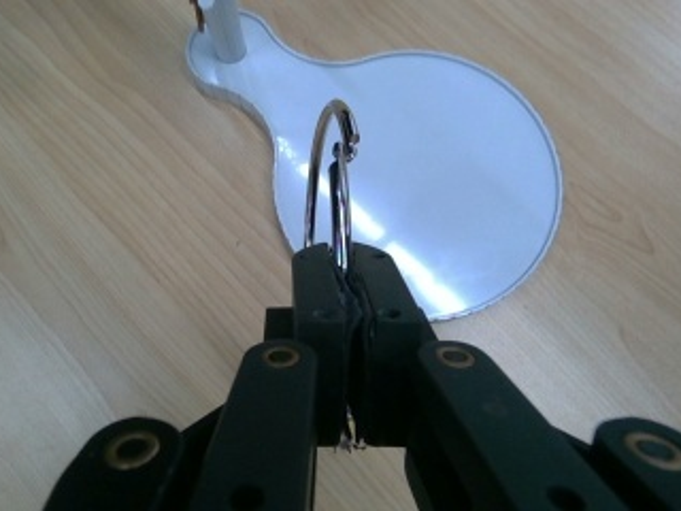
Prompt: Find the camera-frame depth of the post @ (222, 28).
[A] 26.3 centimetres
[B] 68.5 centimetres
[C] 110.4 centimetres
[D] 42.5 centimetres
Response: [A]

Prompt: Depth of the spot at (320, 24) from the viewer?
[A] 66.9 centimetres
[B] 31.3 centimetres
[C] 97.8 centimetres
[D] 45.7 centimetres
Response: [B]

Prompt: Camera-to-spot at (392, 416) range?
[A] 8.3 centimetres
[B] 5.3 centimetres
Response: [A]

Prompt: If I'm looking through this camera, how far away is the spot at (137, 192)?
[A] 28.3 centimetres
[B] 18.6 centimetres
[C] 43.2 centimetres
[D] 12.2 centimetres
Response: [A]

